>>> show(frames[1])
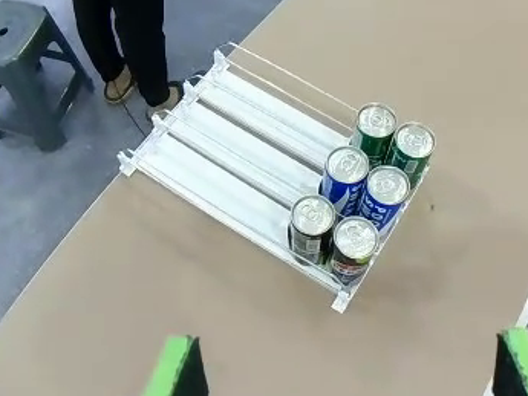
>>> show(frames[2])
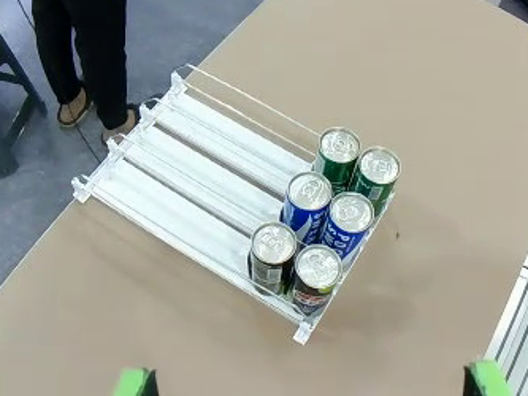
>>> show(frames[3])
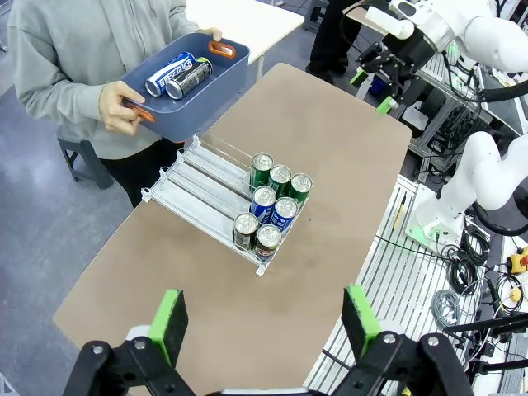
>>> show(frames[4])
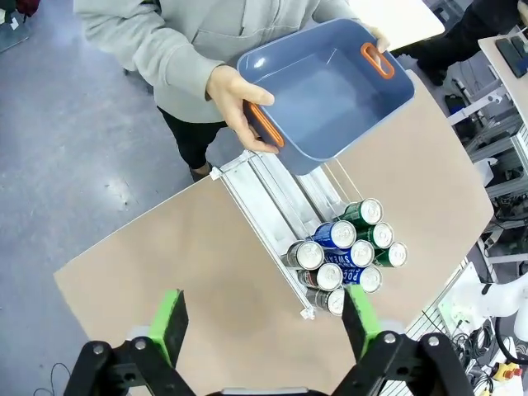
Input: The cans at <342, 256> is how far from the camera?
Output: 551 millimeters
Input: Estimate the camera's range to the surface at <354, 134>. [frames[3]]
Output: 968 millimeters
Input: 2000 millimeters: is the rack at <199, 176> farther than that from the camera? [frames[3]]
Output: no
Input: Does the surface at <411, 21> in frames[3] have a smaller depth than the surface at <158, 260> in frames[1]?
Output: yes
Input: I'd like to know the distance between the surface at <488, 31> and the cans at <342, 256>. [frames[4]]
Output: 1945 millimeters
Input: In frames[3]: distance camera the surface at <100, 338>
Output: 577 millimeters
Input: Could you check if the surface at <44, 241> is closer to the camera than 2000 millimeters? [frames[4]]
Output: yes
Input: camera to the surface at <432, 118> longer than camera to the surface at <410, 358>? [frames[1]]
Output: yes
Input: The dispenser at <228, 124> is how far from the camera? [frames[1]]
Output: 826 millimeters
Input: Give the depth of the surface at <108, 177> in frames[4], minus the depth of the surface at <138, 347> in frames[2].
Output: 704 millimeters
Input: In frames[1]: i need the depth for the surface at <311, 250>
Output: 665 millimeters
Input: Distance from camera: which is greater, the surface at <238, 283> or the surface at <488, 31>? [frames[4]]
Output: the surface at <488, 31>
